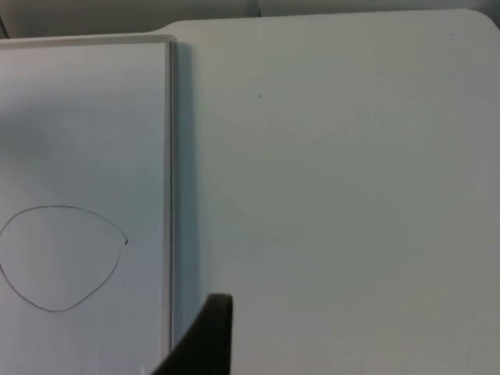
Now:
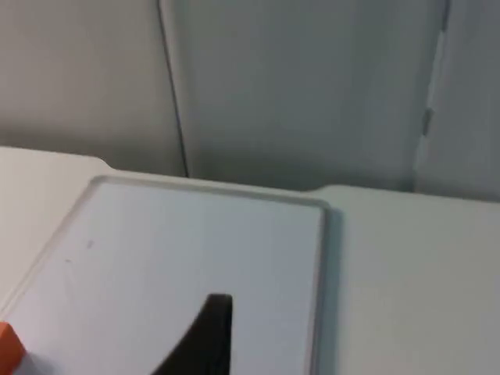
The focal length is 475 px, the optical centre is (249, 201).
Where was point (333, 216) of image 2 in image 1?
[181, 49]
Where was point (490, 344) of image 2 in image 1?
[345, 134]
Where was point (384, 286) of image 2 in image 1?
[242, 104]
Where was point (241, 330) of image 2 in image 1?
[96, 171]
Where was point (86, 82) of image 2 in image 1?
out of view
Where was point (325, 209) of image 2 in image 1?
[171, 42]
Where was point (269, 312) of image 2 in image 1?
[125, 149]
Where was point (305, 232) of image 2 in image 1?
[154, 68]
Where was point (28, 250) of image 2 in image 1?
out of view
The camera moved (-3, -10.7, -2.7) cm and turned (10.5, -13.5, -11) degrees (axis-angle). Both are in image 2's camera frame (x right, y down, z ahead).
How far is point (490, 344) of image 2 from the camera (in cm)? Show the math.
Match in image 1: (345, 134)
Lens distortion: small
Without the rotation = (345, 134) rotated by (-10.5, 13.5, 11) degrees = (472, 252)
Disparity in y = 252 − 344 = -92 px
Pixels from centre = 252 − 201 = 51 px
Depth = (focal length × move down − pixels from centre × move ahead) ÷ disparity = (475 × (-10.7) − 51 × (-2.7)) ÷ (-92) = (-5082.5 − (-137.7)) ÷ (-92) = -4944.8 ÷ (-92) = 53.7 cm
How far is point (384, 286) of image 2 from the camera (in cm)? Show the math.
Match in image 1: (242, 104)
Lens distortion: small
Without the rotation = (242, 104) rotated by (-10.5, 13.5, 11) degrees = (365, 202)
Disparity in y = 202 − 286 = -84 px
Pixels from centre = 202 − 201 = 1 px
Depth = (focal length × move down − pixels from centre × move ahead) ÷ disparity = (475 × (-10.7) − 1 × (-2.7)) ÷ (-84) = (-5082.5 − (-2.7)) ÷ (-84) = -5079.8 ÷ (-84) = 60.5 cm
